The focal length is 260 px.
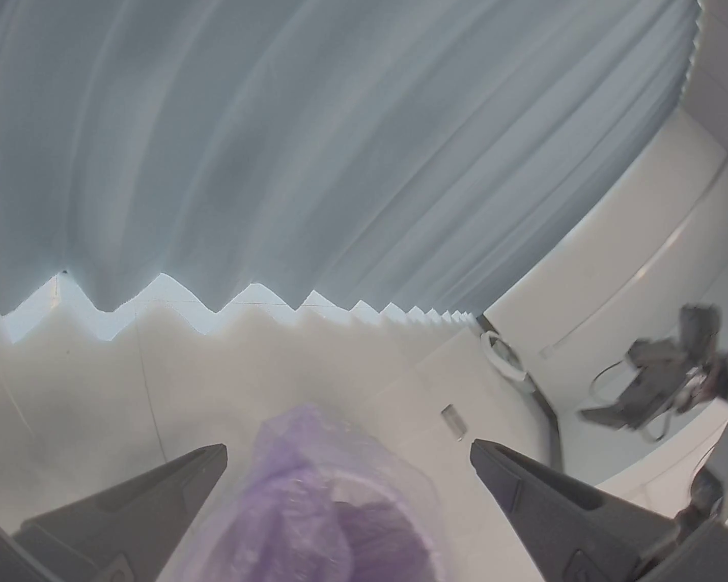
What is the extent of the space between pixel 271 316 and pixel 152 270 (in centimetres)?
31.3

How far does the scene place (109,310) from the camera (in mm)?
315

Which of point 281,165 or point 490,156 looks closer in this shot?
point 281,165

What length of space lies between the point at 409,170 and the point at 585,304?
1879 millimetres

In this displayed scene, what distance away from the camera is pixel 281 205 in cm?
43.4

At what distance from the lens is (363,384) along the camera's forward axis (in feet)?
2.31

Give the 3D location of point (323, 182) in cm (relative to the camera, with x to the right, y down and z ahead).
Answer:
(-7.6, -21.3, 49.9)

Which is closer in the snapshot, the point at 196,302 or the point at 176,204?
the point at 176,204

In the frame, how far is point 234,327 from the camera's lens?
1.739 ft

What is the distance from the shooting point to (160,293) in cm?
44.7

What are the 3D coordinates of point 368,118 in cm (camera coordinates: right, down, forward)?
(1.2, -30.2, 42.4)

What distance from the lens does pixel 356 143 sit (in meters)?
0.46

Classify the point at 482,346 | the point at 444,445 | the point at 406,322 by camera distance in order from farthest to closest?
the point at 482,346
the point at 406,322
the point at 444,445

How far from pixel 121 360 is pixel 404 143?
640mm

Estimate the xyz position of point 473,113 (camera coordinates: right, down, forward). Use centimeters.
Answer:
(23.3, -37.5, 48.6)

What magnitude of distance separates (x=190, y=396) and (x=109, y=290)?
21.4 centimetres

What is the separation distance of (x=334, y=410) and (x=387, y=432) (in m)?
0.16

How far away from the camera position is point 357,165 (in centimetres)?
51.2

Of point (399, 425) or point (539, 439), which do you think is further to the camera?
point (539, 439)

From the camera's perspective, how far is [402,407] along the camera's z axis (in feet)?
2.39

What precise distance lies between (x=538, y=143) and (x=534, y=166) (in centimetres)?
10.2

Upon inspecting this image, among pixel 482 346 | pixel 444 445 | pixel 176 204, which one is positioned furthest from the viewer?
pixel 482 346

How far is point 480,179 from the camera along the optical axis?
0.68 m
